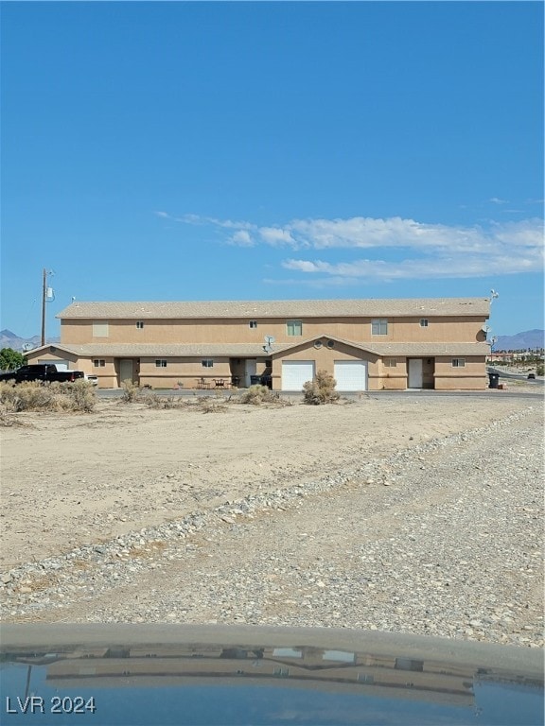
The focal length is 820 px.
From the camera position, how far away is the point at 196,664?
18.8ft

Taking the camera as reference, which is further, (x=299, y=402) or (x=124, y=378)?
(x=124, y=378)

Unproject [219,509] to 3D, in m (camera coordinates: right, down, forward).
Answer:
(-0.85, 2.38, 13.24)

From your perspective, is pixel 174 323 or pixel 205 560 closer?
pixel 205 560

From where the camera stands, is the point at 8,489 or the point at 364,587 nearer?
the point at 364,587

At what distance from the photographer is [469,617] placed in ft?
25.6

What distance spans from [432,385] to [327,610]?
49125mm

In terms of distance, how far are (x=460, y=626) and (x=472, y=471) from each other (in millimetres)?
11083

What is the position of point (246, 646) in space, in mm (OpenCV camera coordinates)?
(-202, 2201, 6348)

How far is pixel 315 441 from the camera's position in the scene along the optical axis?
892 inches

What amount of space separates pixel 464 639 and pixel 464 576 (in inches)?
95.3

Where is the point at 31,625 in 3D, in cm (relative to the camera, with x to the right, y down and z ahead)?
(-217, 236, 735)

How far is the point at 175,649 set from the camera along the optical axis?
622 cm

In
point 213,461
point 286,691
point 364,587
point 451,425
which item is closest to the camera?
point 286,691

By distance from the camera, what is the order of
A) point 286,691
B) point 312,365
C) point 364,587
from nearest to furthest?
point 286,691 < point 364,587 < point 312,365

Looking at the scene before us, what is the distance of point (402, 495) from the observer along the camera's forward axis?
15.1 m

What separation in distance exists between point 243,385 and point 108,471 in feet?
138

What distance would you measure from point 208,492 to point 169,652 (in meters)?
8.75

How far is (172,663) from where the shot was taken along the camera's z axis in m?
5.77

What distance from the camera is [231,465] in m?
17.7

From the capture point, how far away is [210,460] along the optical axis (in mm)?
18266

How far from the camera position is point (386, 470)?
1794cm

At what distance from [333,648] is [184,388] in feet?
167
